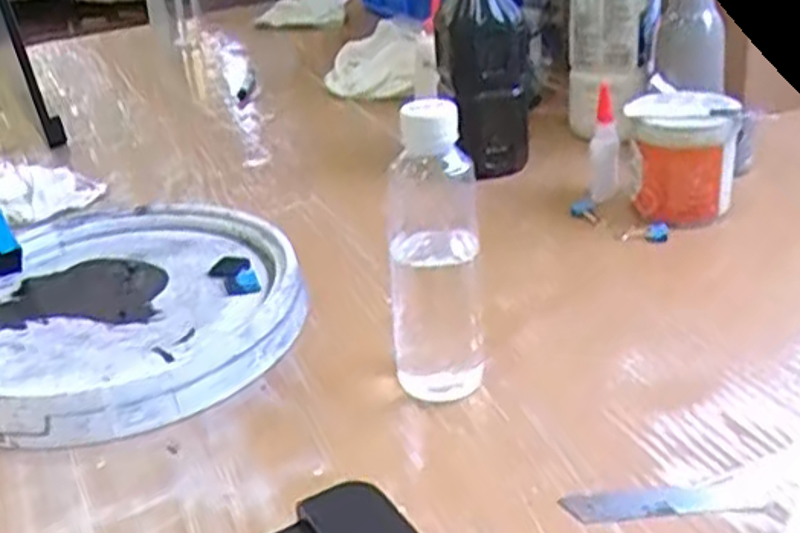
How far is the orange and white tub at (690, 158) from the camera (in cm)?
76.3
